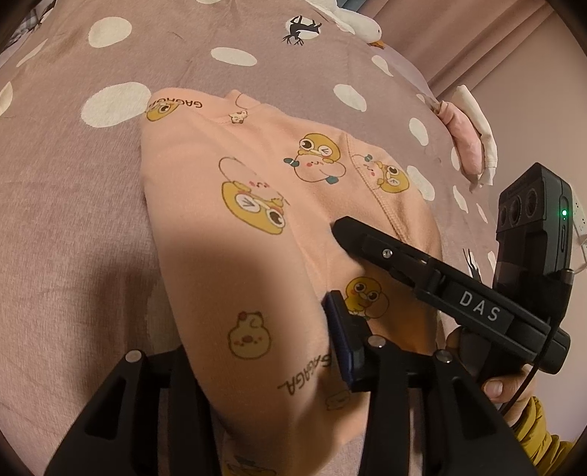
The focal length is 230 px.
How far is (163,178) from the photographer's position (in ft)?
0.289

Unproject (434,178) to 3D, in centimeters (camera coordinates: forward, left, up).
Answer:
(35.5, -25.6, 10.8)

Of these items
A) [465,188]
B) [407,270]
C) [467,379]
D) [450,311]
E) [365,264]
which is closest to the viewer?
[467,379]

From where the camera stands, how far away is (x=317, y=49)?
0.971ft

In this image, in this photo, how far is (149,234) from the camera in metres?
0.103

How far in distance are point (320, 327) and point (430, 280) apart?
52mm

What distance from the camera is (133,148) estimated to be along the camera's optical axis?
4.53 inches

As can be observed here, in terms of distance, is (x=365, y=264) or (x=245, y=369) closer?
(x=245, y=369)

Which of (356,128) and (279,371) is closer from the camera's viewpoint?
(279,371)

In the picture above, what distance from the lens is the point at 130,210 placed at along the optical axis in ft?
0.332

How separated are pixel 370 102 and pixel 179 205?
38.0cm

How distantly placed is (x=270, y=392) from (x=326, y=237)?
0.088 m

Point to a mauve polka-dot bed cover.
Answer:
[64,227]

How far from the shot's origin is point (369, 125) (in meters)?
0.306

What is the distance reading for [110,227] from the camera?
0.307ft

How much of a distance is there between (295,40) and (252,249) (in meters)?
0.389

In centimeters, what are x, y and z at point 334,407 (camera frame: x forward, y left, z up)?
(8.0, -1.8, -7.4)

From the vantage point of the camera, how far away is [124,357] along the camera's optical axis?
5.9 centimetres

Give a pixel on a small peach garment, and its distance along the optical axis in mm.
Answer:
[275,227], 94 mm
